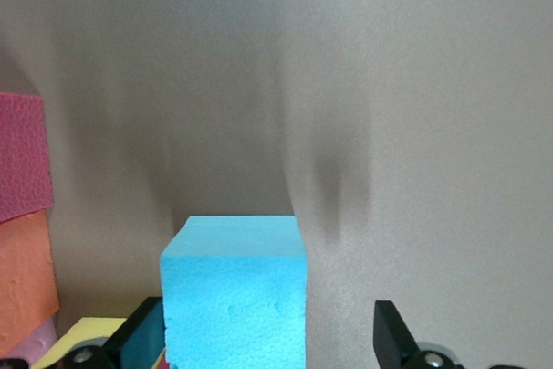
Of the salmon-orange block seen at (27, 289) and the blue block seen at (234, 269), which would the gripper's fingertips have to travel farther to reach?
The salmon-orange block.
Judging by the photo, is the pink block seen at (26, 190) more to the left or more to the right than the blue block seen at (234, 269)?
Left.
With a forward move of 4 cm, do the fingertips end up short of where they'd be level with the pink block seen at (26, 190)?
No.
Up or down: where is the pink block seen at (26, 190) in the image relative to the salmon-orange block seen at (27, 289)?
Up.
